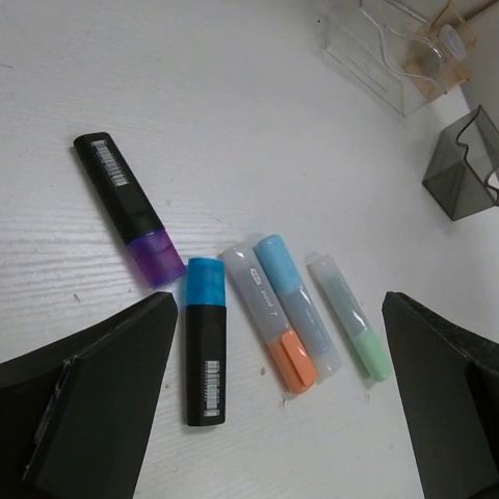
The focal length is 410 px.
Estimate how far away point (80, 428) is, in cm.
8.4
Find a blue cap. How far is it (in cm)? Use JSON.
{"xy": [204, 270], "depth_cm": 26.7}
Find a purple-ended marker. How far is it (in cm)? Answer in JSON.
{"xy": [141, 231], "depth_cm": 24.9}
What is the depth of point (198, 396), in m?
0.242
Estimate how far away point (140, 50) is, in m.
0.311
